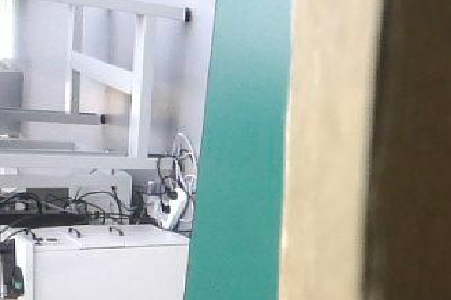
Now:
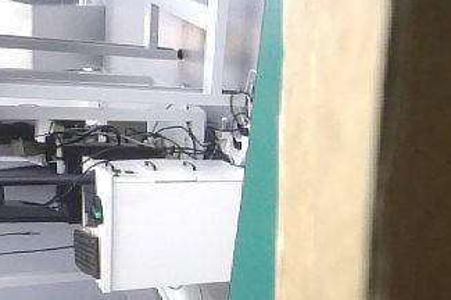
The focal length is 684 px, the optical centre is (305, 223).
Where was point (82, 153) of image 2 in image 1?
[0, 222]
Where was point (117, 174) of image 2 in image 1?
[38, 242]
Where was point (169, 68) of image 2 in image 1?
[92, 133]
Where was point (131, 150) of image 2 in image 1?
[52, 217]
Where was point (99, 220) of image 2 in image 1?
[19, 291]
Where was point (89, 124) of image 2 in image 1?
[6, 191]
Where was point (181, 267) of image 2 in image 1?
out of view
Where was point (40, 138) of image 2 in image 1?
out of view
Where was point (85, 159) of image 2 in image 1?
[3, 227]
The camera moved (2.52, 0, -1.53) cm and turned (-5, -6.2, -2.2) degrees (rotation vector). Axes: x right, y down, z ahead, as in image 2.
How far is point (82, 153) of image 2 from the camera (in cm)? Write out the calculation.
Match in image 1: (0, 222)
Lens distortion: small
With the camera's turn undone = (0, 222) rotated by (5, 6.2, 2.2) degrees = (85, 153)
Shift in x = 85 - 82 = 3 px, too small to triangulate
Depth by eye ≈ 298.8 cm
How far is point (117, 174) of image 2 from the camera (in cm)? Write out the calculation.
Match in image 1: (38, 242)
Lens distortion: small
With the camera's turn undone = (38, 242) rotated by (5, 6.2, 2.2) degrees = (120, 174)
Shift in x = 120 - 117 = 3 px, too small to triangulate
Depth by eye ≈ 281.2 cm
